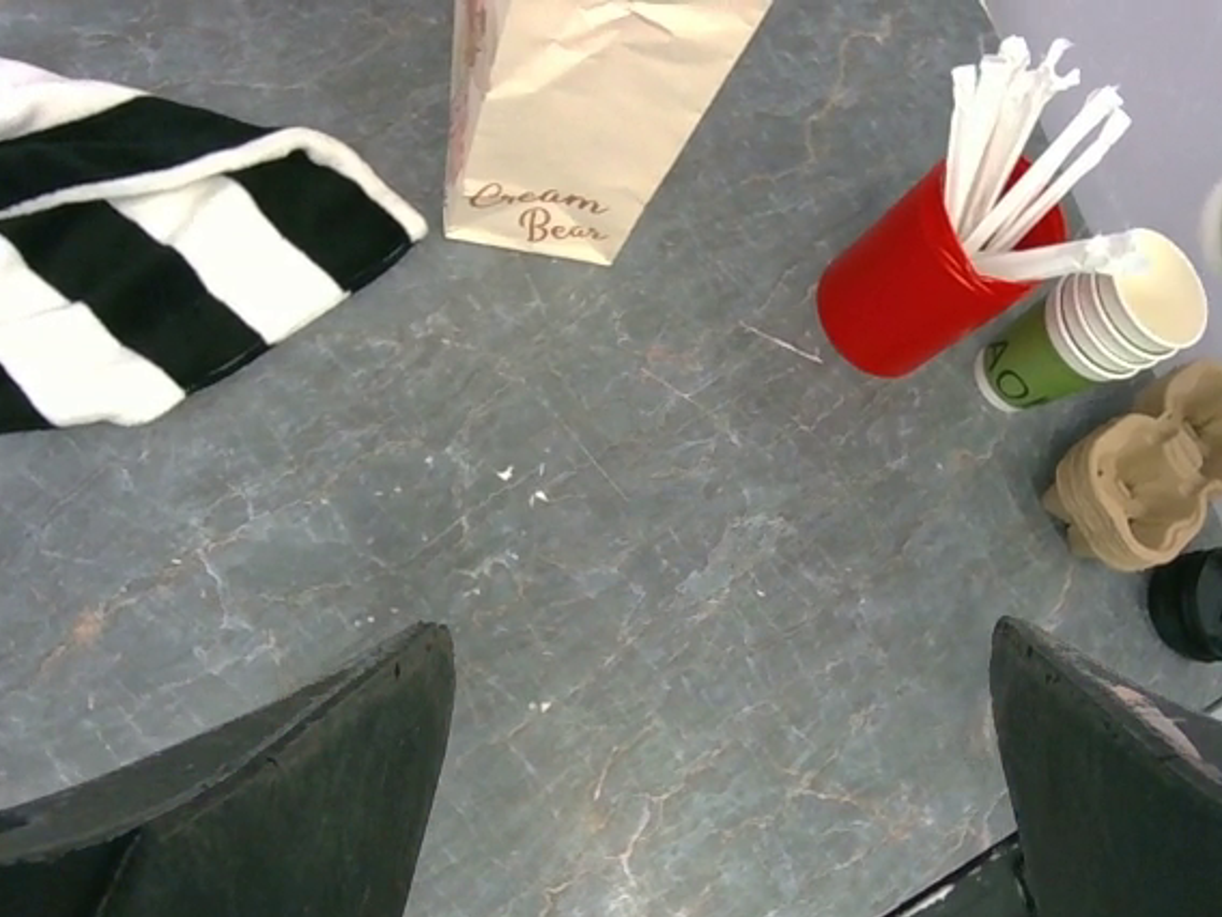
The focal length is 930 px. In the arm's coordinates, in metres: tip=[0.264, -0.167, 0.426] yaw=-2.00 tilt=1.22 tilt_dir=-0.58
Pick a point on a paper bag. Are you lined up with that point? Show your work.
Paper bag: pixel (590, 76)
Where the gripper would land if it went straight down: (425, 765)
Error right in the image ≈ 0.030 m
Error up in the image ≈ 0.327 m
Image right, in the arm's axes = (cos(yaw), sin(yaw)) = (cos(-2.00), sin(-2.00)) = (-0.416, -0.909)
Image up, in the arm's axes = (-sin(yaw), cos(yaw)) = (0.909, -0.416)
Move = error right × image right + error up × image up = 0.030 × (-0.416, -0.909) + 0.327 × (0.909, -0.416) = (0.285, -0.163) m
Target = tip + move = (0.264, -0.167) + (0.285, -0.163) = (0.549, -0.330) m
Distance to move = √(0.285² + (-0.163)²) = 0.328 m
Lined up (within 0.02 m)? 0.328 ≥ 0.02, so no
